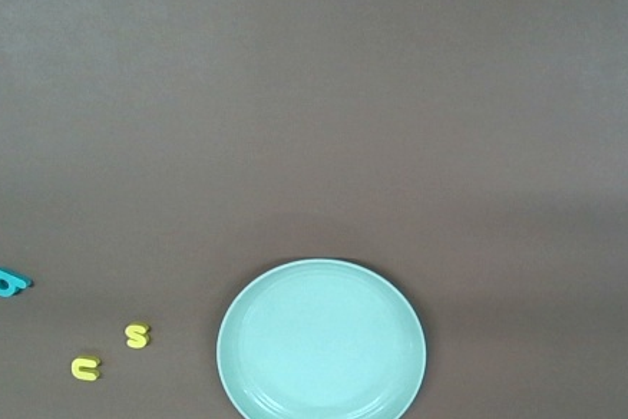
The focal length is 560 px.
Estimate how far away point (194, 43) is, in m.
0.462
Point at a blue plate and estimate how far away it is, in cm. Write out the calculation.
Location: (320, 342)
Opposite edges: (217, 353), (425, 353)
Size in the image = 425 - 217 = 208 px
Actual size ≈ 19.8 cm
Distance from the camera = focal length * actual size / size in the image = 560 * 19.8 / 208 = 53.3 cm
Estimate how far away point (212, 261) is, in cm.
52.1
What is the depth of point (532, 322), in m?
0.549
